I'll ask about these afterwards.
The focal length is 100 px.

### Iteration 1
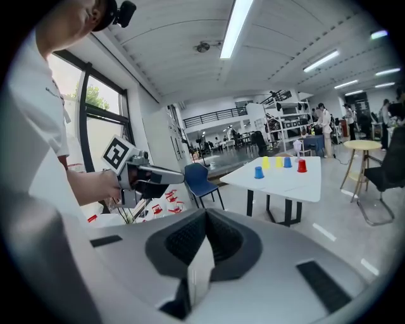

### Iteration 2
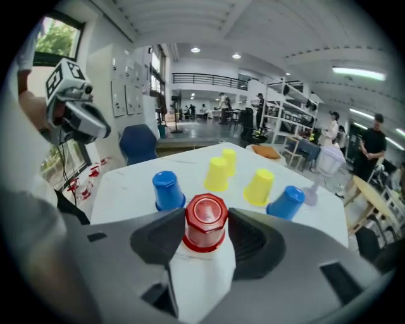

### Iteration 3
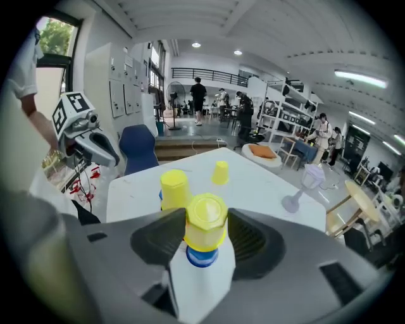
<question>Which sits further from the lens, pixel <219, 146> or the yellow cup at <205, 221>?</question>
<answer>pixel <219, 146></answer>
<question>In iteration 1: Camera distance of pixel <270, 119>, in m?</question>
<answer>2.69</answer>
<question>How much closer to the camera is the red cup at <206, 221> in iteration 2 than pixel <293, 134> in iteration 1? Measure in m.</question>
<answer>4.92</answer>
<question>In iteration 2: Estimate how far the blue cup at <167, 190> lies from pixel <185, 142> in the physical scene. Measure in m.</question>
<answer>2.12</answer>
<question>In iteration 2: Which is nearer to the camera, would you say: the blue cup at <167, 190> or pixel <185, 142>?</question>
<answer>blue cup at <167, 190></answer>
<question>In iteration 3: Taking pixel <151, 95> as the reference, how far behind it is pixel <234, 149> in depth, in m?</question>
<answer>0.79</answer>
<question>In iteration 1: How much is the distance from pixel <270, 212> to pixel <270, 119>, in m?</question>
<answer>2.97</answer>
